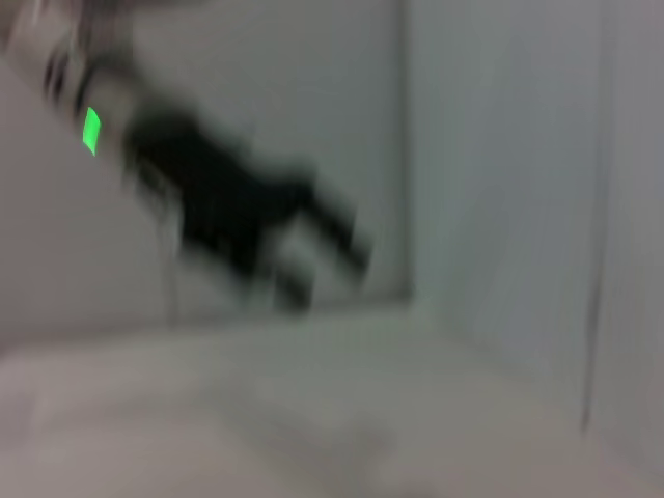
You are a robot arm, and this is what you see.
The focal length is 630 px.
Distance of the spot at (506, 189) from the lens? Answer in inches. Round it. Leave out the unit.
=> 30
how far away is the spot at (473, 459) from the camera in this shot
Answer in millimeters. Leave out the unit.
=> 591
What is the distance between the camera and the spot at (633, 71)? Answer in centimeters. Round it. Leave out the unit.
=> 54
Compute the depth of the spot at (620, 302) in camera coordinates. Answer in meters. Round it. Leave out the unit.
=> 0.59
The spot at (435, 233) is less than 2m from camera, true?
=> yes
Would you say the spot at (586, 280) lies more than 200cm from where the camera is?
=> no
